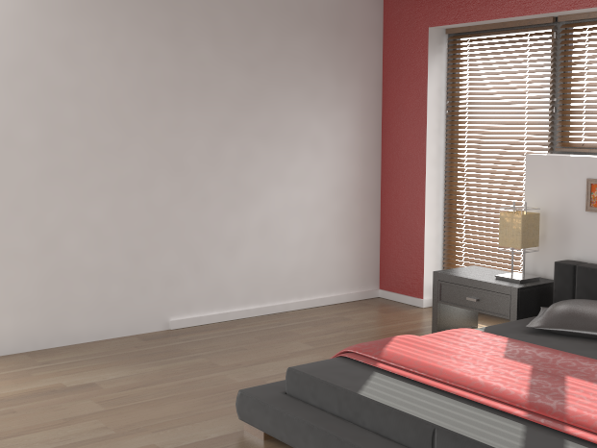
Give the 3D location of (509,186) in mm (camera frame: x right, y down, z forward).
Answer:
(1484, -261, 6005)

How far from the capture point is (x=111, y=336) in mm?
5538

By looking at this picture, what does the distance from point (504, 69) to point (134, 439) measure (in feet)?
12.3

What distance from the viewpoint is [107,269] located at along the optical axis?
5.47m

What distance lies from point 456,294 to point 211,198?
70.0 inches

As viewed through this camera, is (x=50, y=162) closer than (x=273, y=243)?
Yes

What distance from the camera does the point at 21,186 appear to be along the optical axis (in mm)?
5088

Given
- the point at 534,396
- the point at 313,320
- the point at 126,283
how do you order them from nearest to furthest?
the point at 534,396, the point at 126,283, the point at 313,320

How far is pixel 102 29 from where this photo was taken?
5.29m

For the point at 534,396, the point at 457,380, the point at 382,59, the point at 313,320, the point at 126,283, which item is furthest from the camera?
the point at 382,59

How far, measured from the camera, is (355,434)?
11.0ft

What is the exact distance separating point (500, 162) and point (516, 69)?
66 cm

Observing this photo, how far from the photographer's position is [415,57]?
6.39 m

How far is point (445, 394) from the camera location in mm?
3449

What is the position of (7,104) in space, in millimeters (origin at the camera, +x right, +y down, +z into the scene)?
(-1709, -702, 4989)

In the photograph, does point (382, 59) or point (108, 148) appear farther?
point (382, 59)

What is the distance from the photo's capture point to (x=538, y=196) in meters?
5.46

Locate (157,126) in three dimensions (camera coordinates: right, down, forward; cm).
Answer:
(-93, -64, 558)

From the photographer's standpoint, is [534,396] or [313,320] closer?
[534,396]

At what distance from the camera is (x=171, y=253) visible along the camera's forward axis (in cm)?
574

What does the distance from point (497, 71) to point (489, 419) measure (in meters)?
3.46

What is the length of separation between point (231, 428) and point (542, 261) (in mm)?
2524

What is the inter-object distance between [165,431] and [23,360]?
1533 mm
